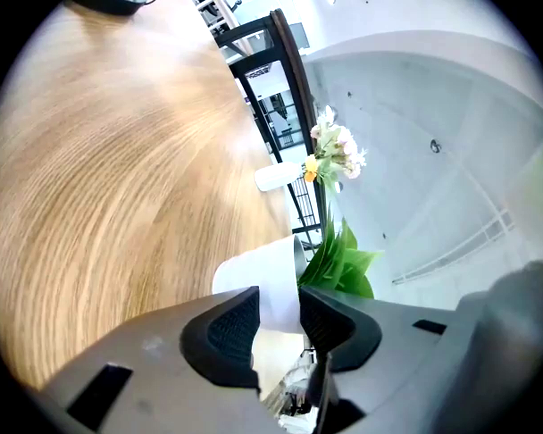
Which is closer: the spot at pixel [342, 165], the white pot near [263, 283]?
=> white pot near [263, 283]
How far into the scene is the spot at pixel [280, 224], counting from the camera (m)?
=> 0.519
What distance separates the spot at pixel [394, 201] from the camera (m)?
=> 3.009
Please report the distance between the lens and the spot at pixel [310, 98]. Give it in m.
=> 0.478
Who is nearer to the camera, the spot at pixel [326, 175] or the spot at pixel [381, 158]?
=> spot at pixel [326, 175]
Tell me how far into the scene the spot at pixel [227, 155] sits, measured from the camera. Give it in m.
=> 0.235
